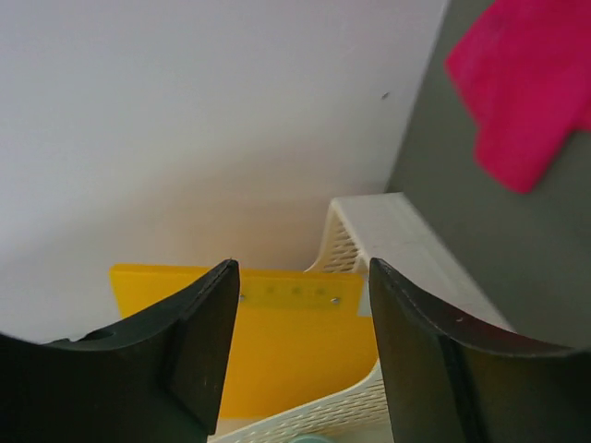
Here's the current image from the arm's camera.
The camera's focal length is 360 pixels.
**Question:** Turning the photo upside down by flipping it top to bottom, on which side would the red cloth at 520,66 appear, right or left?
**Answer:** right

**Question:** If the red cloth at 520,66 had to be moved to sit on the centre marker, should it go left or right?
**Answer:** left

